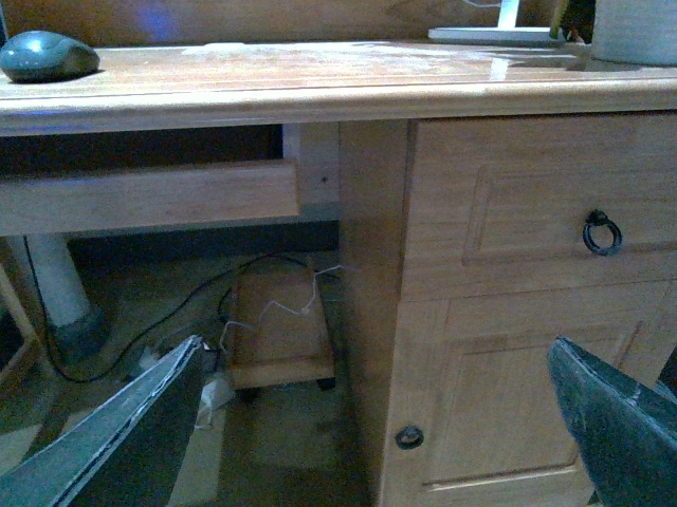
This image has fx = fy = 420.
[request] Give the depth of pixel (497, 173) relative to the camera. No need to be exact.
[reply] Approximately 38 centimeters.
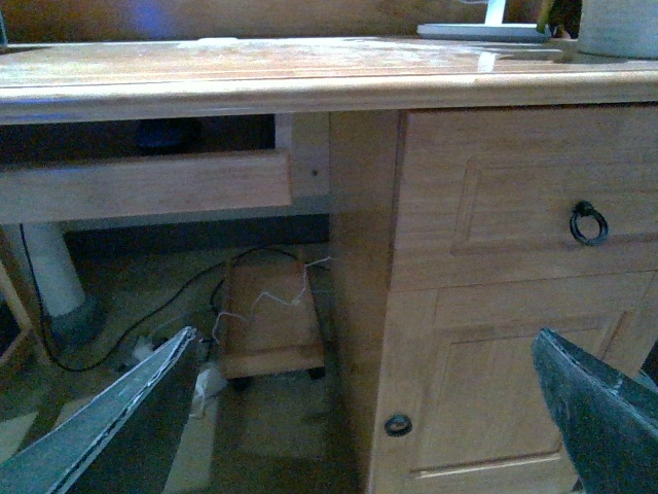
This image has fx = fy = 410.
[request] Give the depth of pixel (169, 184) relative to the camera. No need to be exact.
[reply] Approximately 34 centimeters.
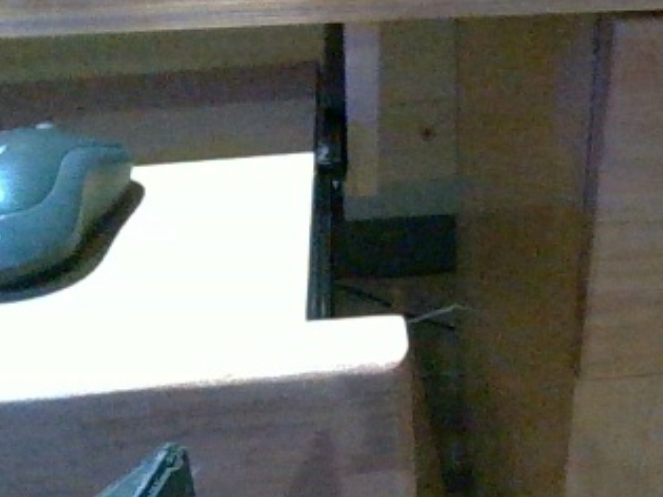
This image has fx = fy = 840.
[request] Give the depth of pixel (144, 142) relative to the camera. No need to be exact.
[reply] Approximately 37 centimeters.
